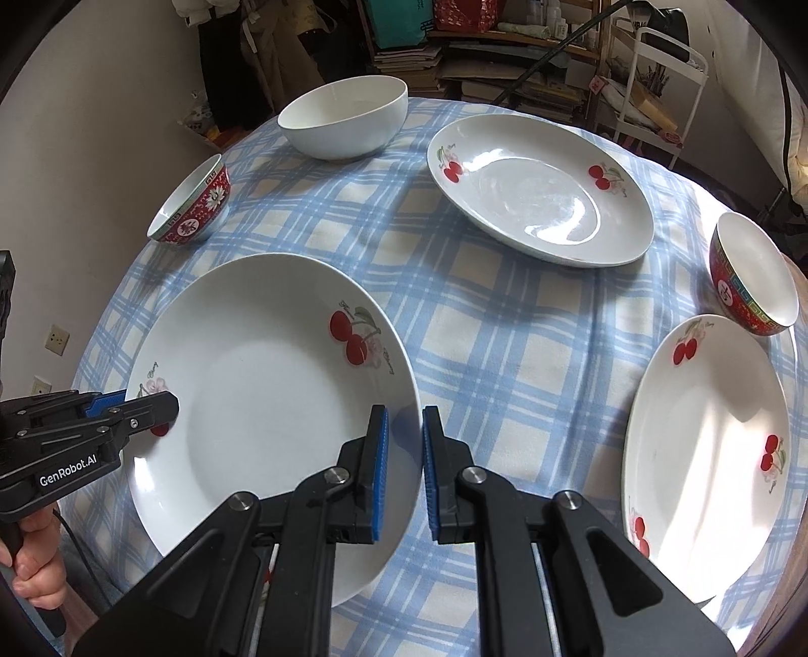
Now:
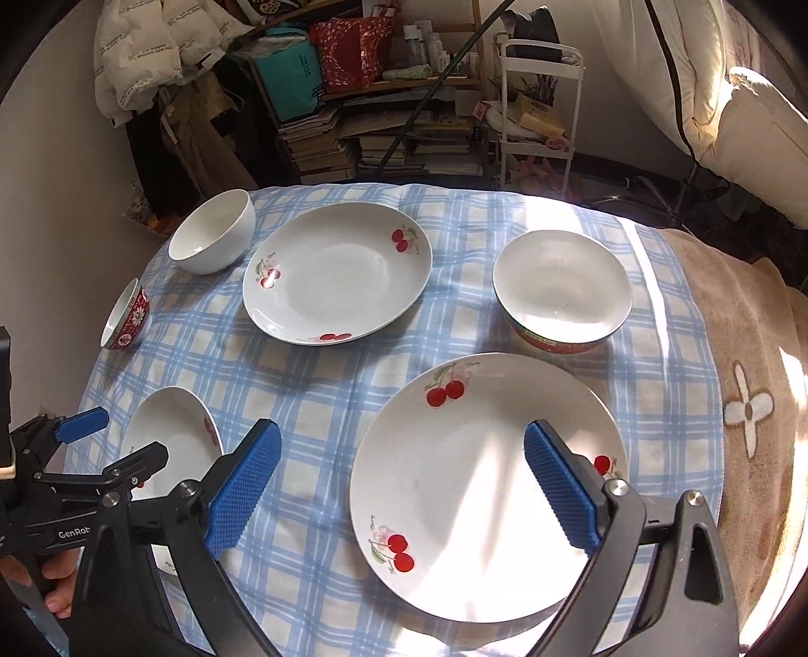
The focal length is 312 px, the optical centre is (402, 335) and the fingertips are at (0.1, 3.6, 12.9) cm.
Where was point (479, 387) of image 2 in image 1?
[706, 350]
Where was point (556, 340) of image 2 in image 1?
[770, 317]
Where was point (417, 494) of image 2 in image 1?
[655, 465]
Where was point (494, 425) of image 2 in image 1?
[712, 393]
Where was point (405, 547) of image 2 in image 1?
[643, 531]
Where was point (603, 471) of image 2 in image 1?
[772, 450]
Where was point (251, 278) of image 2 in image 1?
[434, 162]
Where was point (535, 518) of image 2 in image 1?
[729, 494]
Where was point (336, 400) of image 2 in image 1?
[574, 340]
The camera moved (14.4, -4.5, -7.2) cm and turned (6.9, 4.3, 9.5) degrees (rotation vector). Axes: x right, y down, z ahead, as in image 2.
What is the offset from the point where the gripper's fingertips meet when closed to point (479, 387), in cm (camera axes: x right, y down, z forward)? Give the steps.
In image 1: (706, 350)
Lens distortion: too large to triangulate
Depth ≈ 22.6 cm
Right of the camera ≈ 5.7 cm
Down from the camera ≈ 3.9 cm
Offset = (right, down, depth) - fingertips = (5.7, 3.9, 22.6) - (0.1, 3.6, 12.9) = (5.6, 0.3, 9.7) cm
Would closing now pinch that exact spot? no
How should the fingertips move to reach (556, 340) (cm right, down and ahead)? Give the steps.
In image 1: (770, 317)
Lens distortion: too large to triangulate
Depth ≈ 19.0 cm
Right of the camera ≈ 10.2 cm
Down from the camera ≈ 0.4 cm
Offset = (right, down, depth) - fingertips = (10.2, 0.4, 19.0) - (0.1, 3.6, 12.9) = (10.1, -3.2, 6.1) cm
Would closing now pinch that exact spot? no
